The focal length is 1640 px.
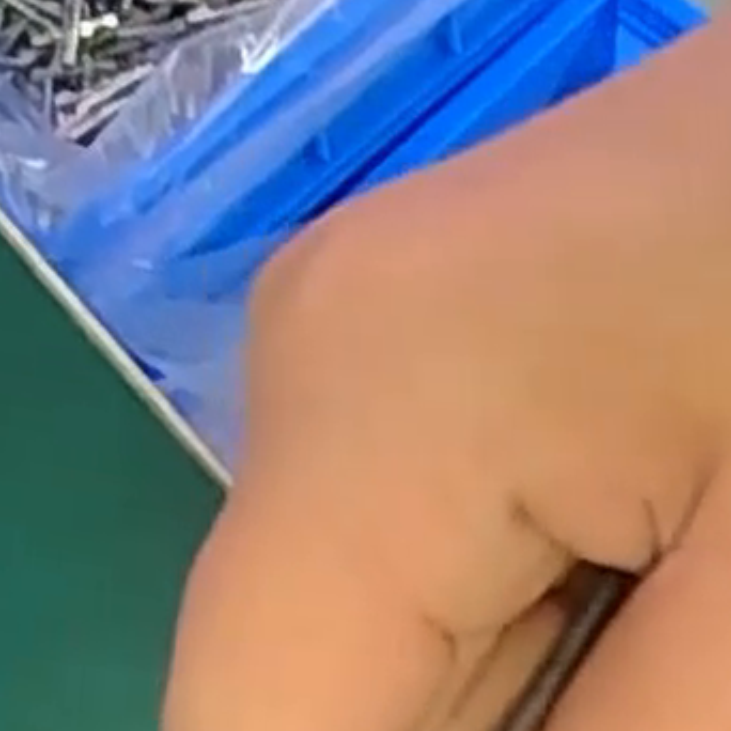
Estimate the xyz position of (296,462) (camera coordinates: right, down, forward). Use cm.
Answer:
(-0.6, 0.8, 13.5)

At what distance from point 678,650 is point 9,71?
0.737 m

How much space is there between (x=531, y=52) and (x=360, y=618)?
2.332 ft

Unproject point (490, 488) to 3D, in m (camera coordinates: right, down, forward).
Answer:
(0.010, 0.010, 0.134)

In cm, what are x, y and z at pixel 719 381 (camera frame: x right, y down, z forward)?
(3.0, 0.1, 13.9)

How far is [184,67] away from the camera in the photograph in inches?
30.59

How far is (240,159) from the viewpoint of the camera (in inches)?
27.89

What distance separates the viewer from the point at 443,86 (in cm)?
80.6

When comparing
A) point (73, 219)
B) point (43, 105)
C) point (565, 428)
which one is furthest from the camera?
point (43, 105)

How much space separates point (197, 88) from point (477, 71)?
139 millimetres

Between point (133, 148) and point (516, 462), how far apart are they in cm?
65.9

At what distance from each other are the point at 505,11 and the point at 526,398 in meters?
0.719

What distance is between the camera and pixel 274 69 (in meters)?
0.707

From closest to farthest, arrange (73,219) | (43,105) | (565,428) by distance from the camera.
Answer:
1. (565,428)
2. (73,219)
3. (43,105)

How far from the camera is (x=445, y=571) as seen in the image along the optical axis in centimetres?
13.5

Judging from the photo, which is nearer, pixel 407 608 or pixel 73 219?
pixel 407 608

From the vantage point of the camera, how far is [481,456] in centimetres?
13.3

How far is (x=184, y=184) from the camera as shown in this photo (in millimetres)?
694

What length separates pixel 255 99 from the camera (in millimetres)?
707

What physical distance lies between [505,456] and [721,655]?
0.091ft

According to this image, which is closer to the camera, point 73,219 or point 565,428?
point 565,428

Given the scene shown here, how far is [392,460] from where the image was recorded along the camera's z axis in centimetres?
13.3
